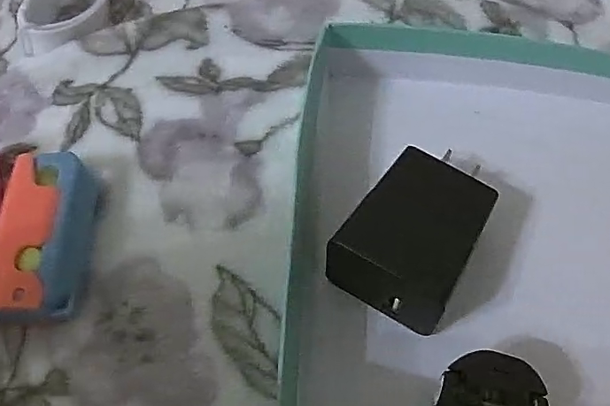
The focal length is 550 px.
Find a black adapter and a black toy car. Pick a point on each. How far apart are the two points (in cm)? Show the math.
Black adapter: pixel (399, 252), depth ≈ 16.8 cm
Black toy car: pixel (492, 404), depth ≈ 15.4 cm
Offset in the image plane ≈ 5.3 cm
Depth offset = 16.8 - 15.4 = 1.4 cm
Distance = sqrt(offset in the image plane^2 + depth offset^2) = sqrt(5.3^2 + 1.4^2) = 5.5 cm
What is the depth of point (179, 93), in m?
0.235
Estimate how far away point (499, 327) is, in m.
0.189
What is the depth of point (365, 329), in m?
0.189
